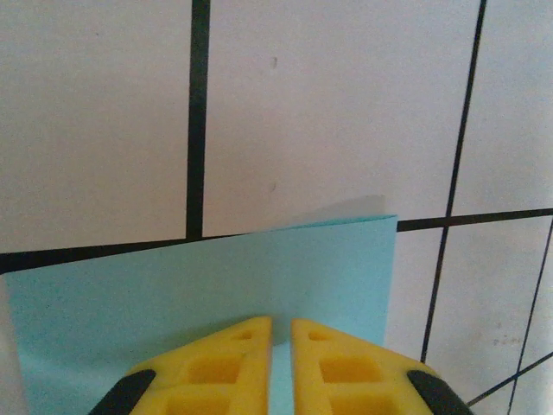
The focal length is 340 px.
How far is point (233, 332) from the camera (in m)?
0.08
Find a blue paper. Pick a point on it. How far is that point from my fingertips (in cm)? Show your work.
Where the fingertips would meet: pixel (280, 334), depth ~ 9.4 cm
Blue paper: pixel (91, 317), depth ~ 7.1 cm
Ahead = object depth - fingertip depth = 7.1 - 9.4 = -2.3 cm
Right of the fingertips ~ -4.0 cm
Down from the fingertips ~ -1.2 cm
Distance = sqrt(ahead**2 + right**2 + down**2) = sqrt((-2.3)**2 + (-4.0)**2 + (-1.2)**2) = 4.8 cm
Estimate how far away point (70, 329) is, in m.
0.07
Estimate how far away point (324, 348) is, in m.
0.07
